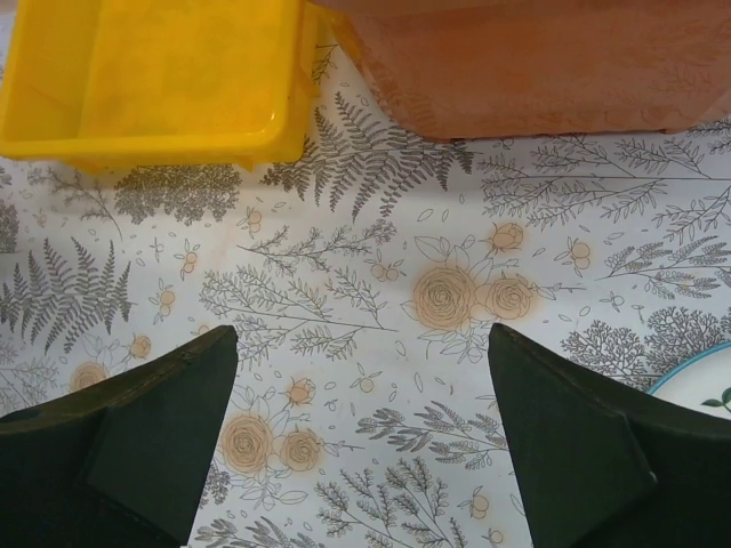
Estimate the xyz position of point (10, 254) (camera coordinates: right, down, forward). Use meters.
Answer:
(-0.321, -0.023, 0.401)

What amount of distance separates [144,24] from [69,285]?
0.786 ft

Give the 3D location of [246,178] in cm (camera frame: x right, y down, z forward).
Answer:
(-9.3, -7.8, 34.6)

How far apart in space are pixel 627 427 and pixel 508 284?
220 millimetres

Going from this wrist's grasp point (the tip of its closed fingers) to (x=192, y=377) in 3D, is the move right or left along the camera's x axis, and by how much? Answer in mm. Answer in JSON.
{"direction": "left", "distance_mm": 42}

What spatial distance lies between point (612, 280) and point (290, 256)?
8.36 inches

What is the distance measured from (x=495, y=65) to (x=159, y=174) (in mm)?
286

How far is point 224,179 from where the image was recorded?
0.352 m

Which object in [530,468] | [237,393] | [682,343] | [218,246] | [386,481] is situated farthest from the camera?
[218,246]

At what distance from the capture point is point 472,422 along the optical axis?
27.8 cm

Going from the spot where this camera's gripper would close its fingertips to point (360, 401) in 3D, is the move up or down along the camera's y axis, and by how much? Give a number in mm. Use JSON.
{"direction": "down", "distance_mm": 62}

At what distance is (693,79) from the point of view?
197 mm

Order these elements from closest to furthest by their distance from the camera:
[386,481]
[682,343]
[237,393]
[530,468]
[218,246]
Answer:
[530,468] < [682,343] < [386,481] < [237,393] < [218,246]

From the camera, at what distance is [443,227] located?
30.1 cm

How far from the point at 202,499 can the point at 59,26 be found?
400mm

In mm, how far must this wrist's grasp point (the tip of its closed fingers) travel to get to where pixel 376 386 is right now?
157

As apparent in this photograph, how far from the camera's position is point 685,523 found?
0.200 feet

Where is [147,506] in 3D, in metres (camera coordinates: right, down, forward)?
(-0.044, 0.046, 0.090)

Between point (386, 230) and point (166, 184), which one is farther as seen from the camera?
point (166, 184)

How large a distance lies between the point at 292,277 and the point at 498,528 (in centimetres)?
20.8

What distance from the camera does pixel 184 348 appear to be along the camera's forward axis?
0.120 m

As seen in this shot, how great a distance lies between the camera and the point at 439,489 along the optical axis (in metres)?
0.278

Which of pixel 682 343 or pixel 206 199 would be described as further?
pixel 206 199

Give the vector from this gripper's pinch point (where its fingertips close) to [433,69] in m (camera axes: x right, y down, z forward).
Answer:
(0.032, -0.114, 0.052)

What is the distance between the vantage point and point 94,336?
1.192ft

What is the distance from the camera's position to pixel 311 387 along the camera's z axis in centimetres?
30.9
